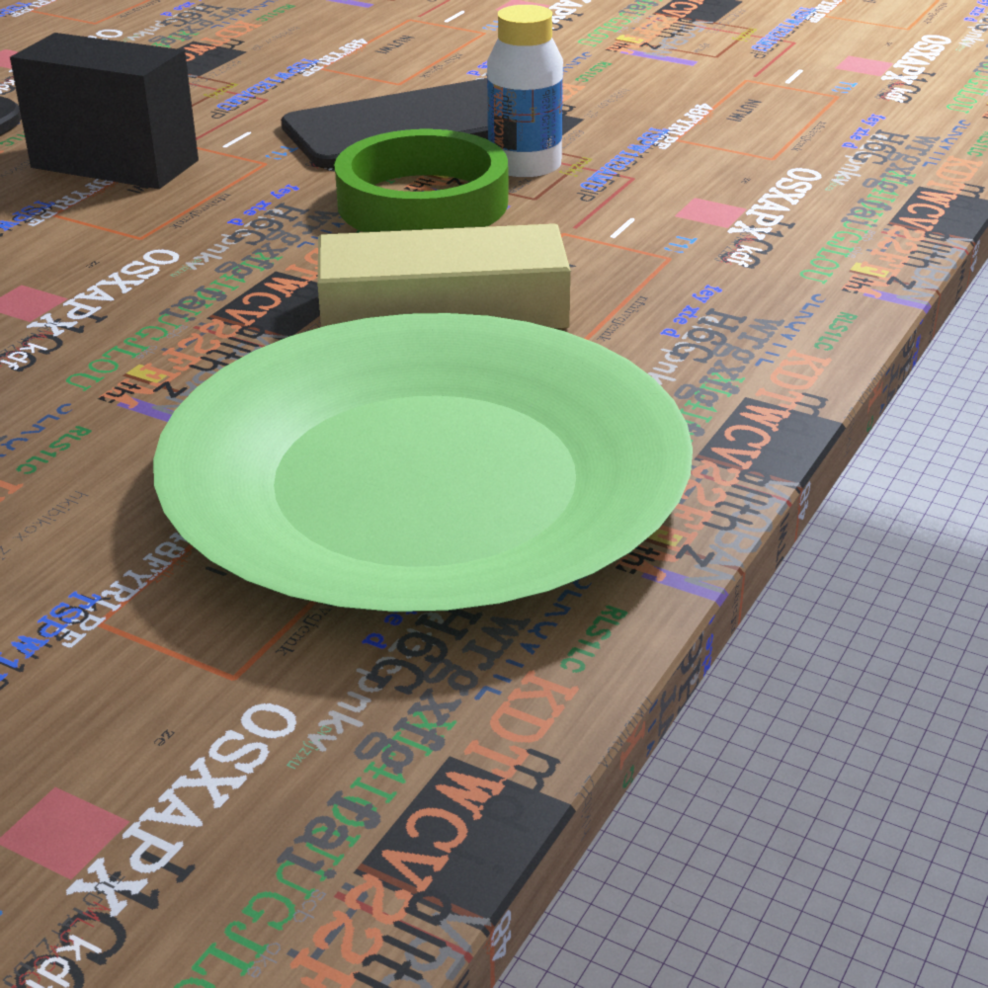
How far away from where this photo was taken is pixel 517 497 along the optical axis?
0.630m

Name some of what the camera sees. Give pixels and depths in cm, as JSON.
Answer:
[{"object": "plate", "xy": [423, 461], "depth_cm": 65.2}]

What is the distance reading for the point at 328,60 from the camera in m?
1.054

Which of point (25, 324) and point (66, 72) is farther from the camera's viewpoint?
point (66, 72)

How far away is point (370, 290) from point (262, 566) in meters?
0.198

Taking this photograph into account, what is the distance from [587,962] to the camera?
4.713 ft

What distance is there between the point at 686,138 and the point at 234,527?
0.459 metres

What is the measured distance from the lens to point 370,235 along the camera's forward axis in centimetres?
76.1

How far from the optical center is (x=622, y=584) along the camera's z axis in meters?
0.590

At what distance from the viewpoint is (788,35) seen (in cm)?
108.7

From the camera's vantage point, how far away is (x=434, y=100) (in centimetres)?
97.2

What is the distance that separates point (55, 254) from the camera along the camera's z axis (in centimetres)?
82.1

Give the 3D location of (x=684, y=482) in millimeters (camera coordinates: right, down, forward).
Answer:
(74, -4, 609)

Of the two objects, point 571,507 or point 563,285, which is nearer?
point 571,507

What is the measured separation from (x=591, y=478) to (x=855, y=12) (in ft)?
2.077

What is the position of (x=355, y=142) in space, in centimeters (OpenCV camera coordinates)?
(-8.1, -20.5, 91.8)

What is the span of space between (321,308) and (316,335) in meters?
0.028

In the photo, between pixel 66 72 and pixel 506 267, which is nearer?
pixel 506 267
